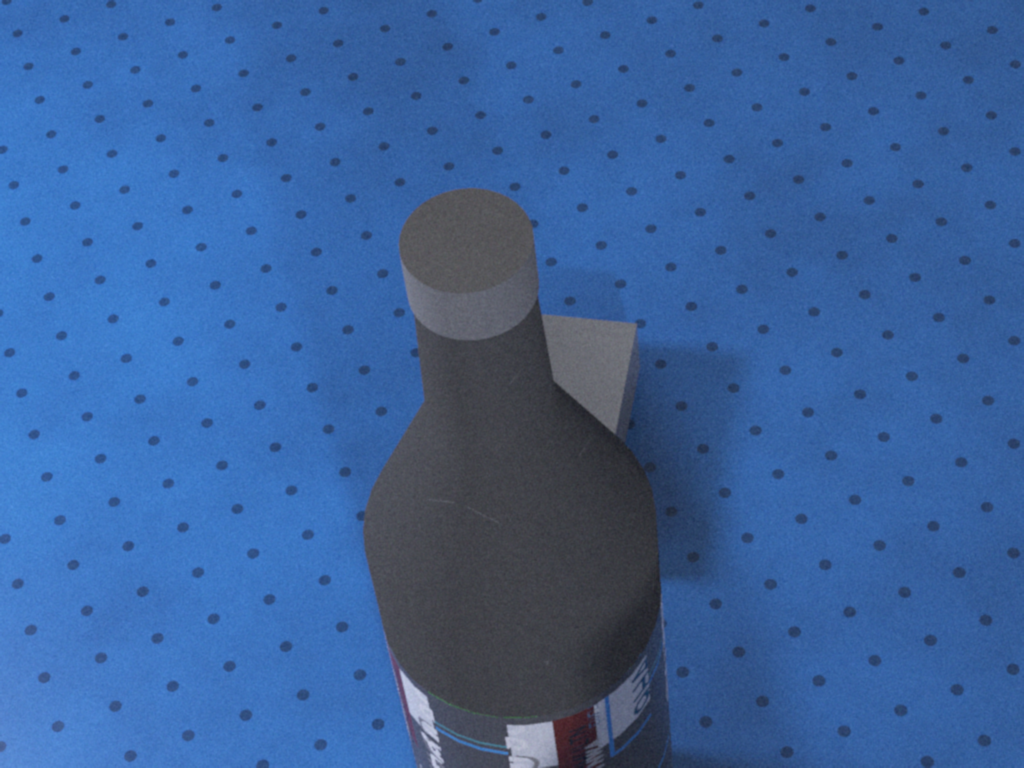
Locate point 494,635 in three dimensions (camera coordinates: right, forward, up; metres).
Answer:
(-0.004, 0.622, -0.063)

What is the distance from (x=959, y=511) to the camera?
0.85 metres

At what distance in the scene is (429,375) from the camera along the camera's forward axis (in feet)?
1.90

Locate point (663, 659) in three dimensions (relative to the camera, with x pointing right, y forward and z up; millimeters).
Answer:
(42, 692, -76)

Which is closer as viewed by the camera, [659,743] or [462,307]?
[462,307]

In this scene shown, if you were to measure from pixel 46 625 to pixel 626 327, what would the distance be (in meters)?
0.23

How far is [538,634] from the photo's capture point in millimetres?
622

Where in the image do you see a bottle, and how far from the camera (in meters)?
(511, 527), 0.605 meters

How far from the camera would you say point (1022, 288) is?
2.980 ft

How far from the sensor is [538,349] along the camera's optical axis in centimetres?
57.6

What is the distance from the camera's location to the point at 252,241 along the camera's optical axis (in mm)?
951

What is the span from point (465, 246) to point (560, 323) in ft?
1.09

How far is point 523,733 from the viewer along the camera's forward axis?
25.97 inches

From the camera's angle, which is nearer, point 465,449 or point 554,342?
point 465,449

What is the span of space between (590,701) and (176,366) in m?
0.31

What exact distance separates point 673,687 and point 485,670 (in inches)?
7.93

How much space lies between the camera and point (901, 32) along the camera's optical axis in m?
0.99

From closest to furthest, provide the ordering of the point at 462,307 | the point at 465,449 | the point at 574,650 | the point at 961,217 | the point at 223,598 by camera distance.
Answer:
the point at 462,307
the point at 465,449
the point at 574,650
the point at 223,598
the point at 961,217
